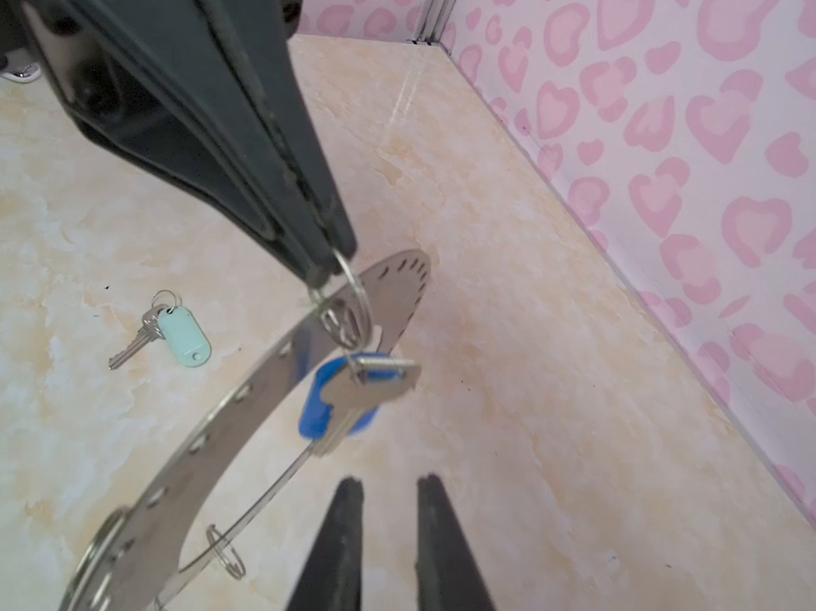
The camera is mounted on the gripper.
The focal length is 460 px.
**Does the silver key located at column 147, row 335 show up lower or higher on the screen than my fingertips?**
In the image, the silver key located at column 147, row 335 appears higher than the fingertips.

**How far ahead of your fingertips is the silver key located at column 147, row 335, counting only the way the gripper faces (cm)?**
That'd be 19.8 centimeters.

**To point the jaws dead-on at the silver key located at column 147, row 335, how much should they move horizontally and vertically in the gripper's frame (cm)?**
Shift 17.1 centimeters left and 11.3 centimeters down.

